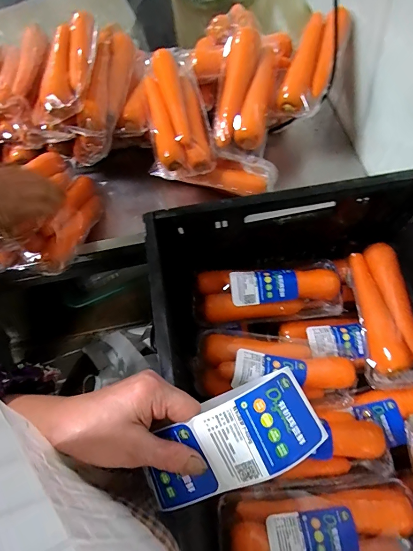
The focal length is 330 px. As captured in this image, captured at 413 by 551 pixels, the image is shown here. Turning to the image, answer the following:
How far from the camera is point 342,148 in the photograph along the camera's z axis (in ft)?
2.29

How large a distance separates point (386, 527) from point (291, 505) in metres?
0.11

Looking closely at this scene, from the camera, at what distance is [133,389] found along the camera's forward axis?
25.8 cm

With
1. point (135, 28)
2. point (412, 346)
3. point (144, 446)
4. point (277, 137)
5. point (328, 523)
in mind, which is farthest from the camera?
point (135, 28)

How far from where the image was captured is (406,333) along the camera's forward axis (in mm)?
473

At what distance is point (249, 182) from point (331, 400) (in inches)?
14.50

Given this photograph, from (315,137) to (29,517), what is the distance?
75.1 cm

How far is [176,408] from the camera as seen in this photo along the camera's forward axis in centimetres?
26.1

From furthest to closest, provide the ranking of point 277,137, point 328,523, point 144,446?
point 277,137 > point 328,523 > point 144,446

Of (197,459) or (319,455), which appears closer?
(197,459)

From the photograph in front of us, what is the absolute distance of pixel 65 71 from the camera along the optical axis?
55.2 cm

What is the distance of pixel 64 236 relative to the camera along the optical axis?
20.55 inches

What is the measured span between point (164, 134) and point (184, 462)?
50.0 cm

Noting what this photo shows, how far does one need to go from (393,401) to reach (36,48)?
79.9 centimetres

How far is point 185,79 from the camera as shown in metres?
0.58

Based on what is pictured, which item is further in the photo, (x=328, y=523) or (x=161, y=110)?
(x=161, y=110)

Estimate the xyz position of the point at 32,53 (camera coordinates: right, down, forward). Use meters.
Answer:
(-0.301, -0.382, 0.571)

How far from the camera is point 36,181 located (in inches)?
16.51

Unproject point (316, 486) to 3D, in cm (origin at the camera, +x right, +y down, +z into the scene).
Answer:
(13.6, 26.1, 40.9)

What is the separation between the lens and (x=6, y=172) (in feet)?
1.34

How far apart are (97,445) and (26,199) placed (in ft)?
1.05

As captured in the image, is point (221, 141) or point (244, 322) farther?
point (221, 141)

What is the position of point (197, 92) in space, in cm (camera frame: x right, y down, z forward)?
(-1.6, -32.3, 58.3)
